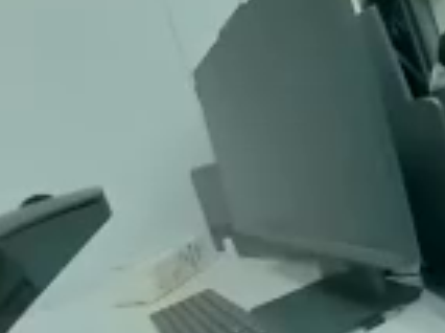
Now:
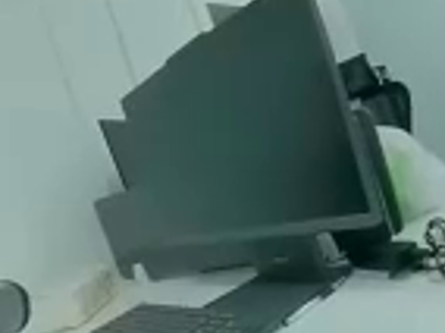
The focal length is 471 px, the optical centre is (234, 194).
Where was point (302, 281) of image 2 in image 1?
[357, 298]
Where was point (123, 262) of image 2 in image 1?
[215, 234]
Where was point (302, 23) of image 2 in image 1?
out of view
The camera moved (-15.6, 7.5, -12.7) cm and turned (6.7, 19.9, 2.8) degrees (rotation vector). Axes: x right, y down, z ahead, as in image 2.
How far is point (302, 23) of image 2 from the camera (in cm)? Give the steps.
Same point in image 1: out of view, so can't triangulate
Depth by eye ≈ 55.3 cm
